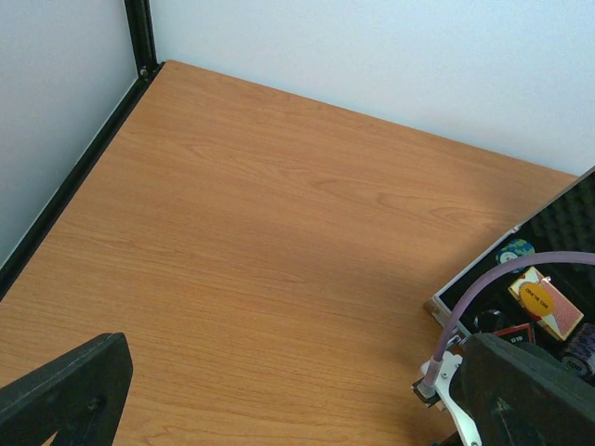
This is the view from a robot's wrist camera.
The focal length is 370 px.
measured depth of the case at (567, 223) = 48.9 cm
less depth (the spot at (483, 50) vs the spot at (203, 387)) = The spot at (203, 387)
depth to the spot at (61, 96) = 49.0 cm
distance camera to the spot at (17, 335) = 37.1 cm
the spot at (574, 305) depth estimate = 51.3 cm
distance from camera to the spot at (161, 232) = 46.9 cm
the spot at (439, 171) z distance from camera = 64.7 cm
